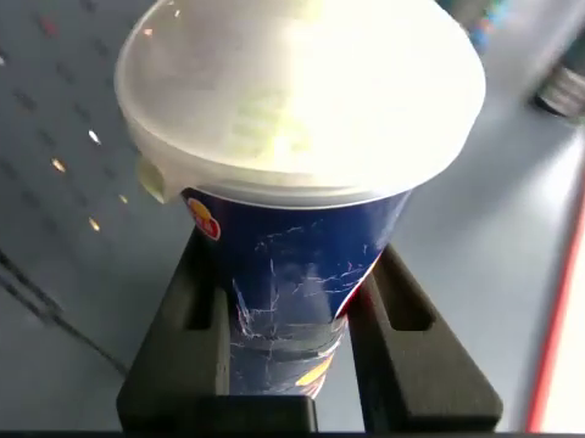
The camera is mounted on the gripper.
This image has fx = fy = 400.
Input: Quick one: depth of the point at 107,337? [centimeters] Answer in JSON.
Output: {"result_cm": 25.6}
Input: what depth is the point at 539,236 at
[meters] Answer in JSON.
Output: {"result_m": 0.328}
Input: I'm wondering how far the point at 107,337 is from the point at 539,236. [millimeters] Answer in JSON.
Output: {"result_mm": 328}
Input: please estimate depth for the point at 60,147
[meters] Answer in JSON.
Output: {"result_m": 0.227}
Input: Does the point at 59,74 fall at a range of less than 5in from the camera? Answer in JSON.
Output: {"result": false}
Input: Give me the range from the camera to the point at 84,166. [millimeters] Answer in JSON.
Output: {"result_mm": 250}
